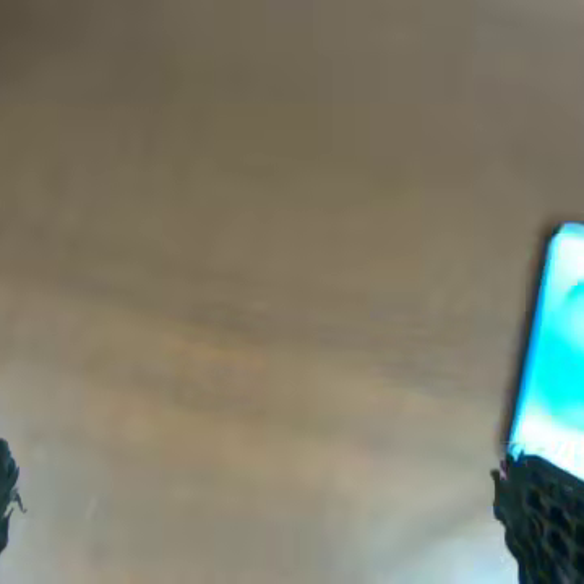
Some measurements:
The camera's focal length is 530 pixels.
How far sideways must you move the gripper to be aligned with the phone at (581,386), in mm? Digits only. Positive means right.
209
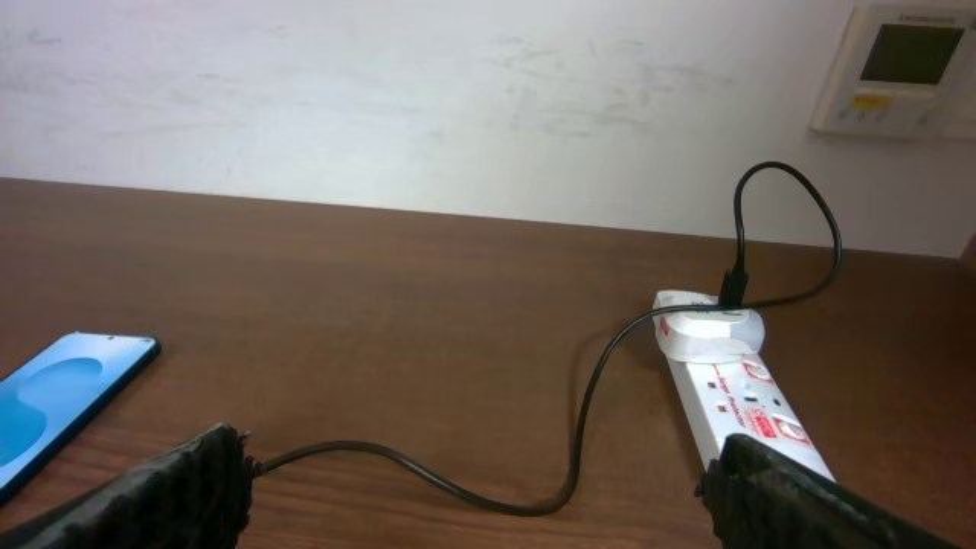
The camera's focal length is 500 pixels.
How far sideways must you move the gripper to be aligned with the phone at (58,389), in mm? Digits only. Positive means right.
-276
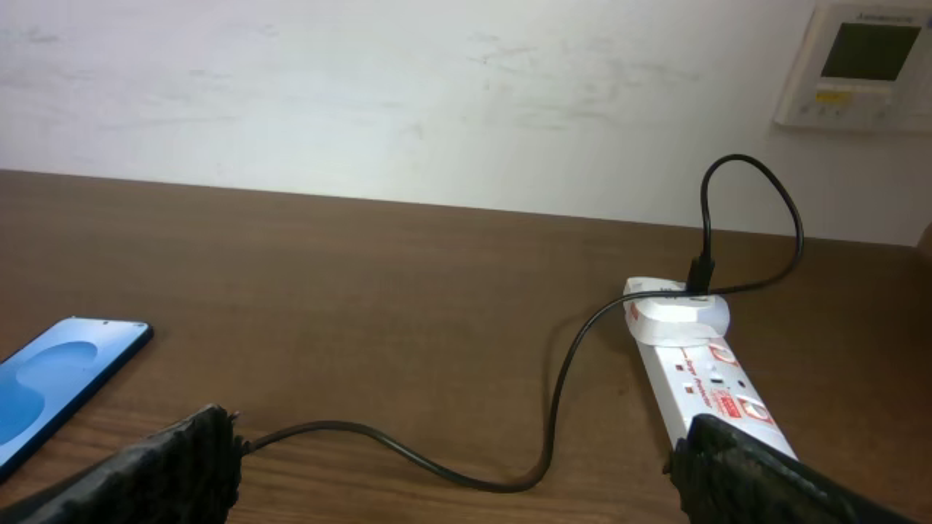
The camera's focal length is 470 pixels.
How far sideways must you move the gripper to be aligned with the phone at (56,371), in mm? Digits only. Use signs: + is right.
-276
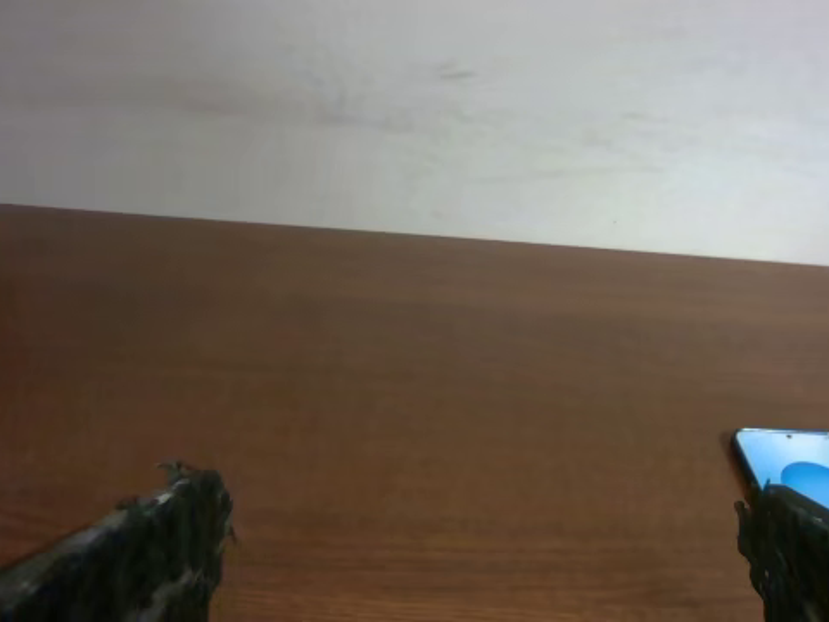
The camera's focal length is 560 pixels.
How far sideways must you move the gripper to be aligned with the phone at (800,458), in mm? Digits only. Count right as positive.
191
